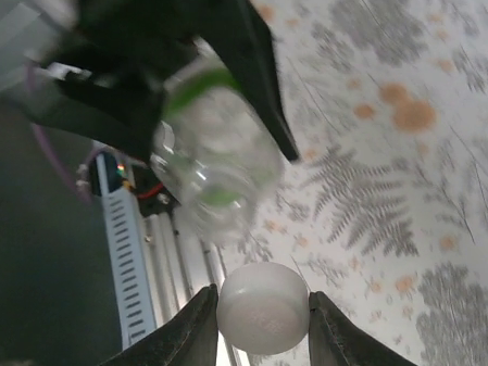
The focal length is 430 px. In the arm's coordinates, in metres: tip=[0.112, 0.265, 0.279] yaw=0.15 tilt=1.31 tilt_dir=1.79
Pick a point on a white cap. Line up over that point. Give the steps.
White cap: pixel (264, 307)
Spot straight below the gripper: (264, 299)
Offset right in the picture ≈ 0.002 m
Offset up in the picture ≈ -0.006 m
Picture right, in the arm's axes = (cos(yaw), sin(yaw)) = (cos(0.15), sin(0.15)) = (0.989, 0.149)
Picture up, in the arm's axes = (-sin(yaw), cos(yaw)) = (-0.149, 0.989)
Move = offset right * picture right + offset up * picture up = 0.002 * (0.989, 0.149) + (-0.006) * (-0.149, 0.989) = (0.003, -0.006) m
New position = tip + move = (0.112, 0.265) + (0.003, -0.006) = (0.115, 0.259) m
Distance to move = sqrt(0.003^2 + (-0.006)^2) = 0.007 m
Already lined up (within 0.02 m)? 0.007 < 0.02, so yes
